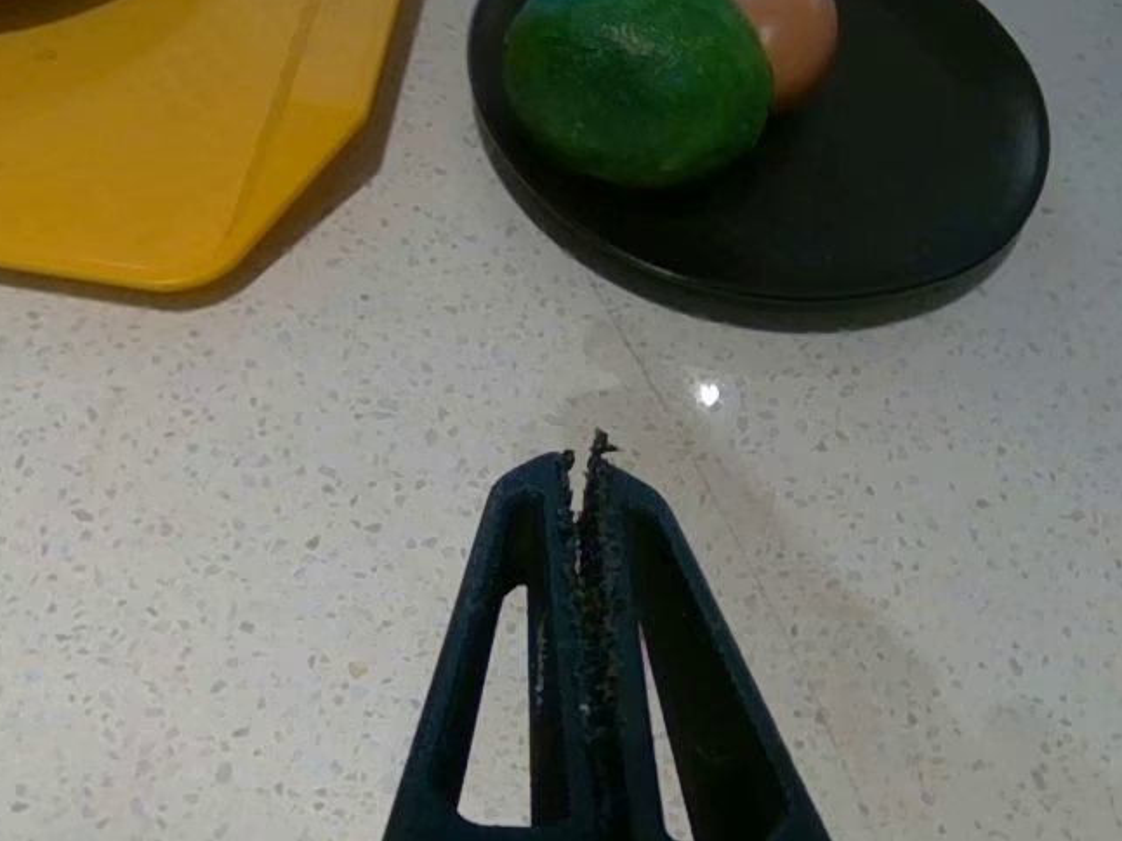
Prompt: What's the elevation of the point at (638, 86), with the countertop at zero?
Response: ~5.0 centimetres.

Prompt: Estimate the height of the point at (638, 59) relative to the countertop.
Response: ~5.5 centimetres.

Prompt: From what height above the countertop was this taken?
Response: ~26.1 centimetres.

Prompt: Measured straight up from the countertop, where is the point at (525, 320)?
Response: ~0.0 centimetres.

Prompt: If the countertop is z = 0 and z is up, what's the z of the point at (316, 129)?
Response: ~2.5 centimetres.

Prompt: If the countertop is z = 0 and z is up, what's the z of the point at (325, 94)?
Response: ~3.0 centimetres.

